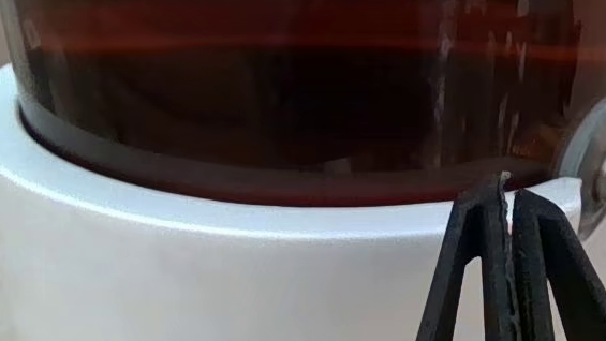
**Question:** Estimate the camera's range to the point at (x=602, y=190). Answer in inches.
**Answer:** 6.7

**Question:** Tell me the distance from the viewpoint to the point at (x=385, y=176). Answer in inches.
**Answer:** 6.0

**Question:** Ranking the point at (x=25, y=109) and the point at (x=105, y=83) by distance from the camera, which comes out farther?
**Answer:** point at (x=25, y=109)

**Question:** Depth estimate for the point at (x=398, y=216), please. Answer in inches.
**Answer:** 5.9

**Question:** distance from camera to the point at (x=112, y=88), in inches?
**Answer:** 6.5

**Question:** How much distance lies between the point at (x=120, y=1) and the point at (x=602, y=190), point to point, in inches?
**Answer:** 4.7

